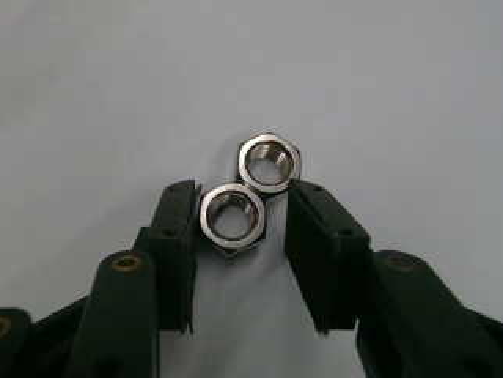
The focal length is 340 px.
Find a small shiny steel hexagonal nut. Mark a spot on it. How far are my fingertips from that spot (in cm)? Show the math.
Where the fingertips would meet: pixel (235, 211), depth ≈ 11.4 cm
Small shiny steel hexagonal nut: pixel (231, 194), depth ≈ 11.0 cm
Ahead = object depth - fingertip depth = 11.0 - 11.4 = -0.4 cm
Right of the fingertips ≈ -0.2 cm
Down from the fingertips ≈ -0.6 cm
Straight-line distance = sqrt(ahead^2 + right^2 + down^2) = sqrt((-0.4)^2 + (-0.2)^2 + (-0.6)^2) = 0.7 cm
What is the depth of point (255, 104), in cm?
13.0
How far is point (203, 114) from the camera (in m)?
0.127
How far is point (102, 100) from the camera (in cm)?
12.8
